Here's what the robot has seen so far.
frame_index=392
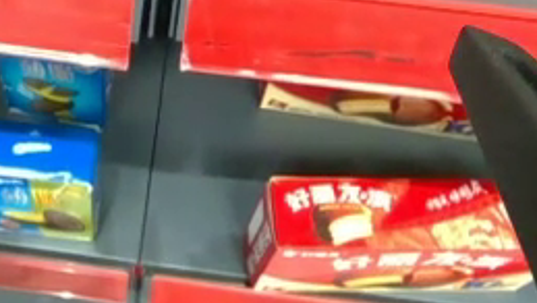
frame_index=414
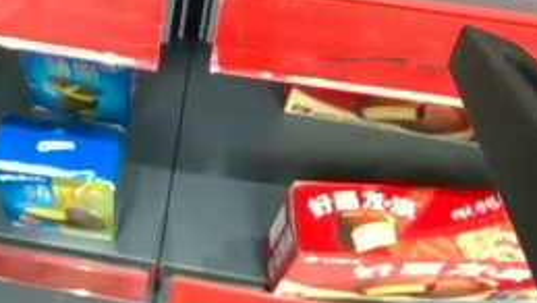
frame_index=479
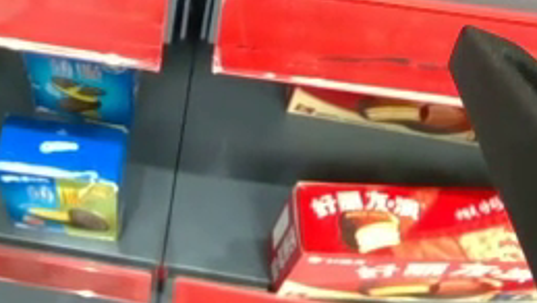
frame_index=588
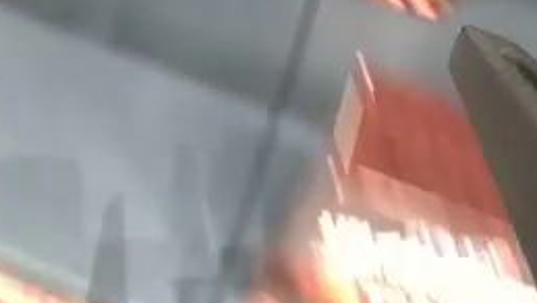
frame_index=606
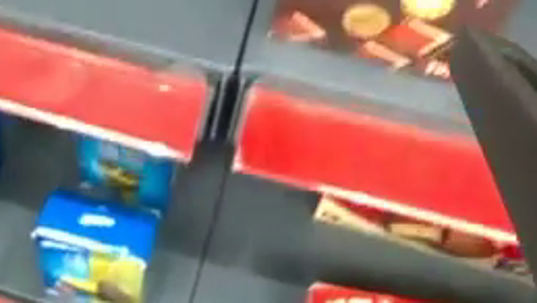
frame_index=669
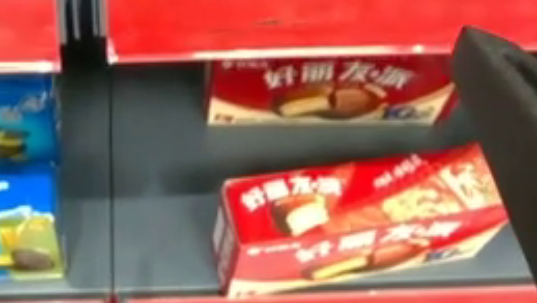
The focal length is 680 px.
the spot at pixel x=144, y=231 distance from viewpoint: 63.5 cm
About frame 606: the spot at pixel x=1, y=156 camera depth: 68.4 cm
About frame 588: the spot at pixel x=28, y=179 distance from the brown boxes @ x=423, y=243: 20.1 cm
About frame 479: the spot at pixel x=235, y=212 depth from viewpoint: 63.6 cm
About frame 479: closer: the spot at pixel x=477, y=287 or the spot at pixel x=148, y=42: The spot at pixel x=148, y=42
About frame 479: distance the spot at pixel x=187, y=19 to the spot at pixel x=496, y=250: 37.4 cm
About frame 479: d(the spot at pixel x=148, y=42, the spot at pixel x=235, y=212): 39.6 cm
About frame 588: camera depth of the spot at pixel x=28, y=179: 34.4 cm
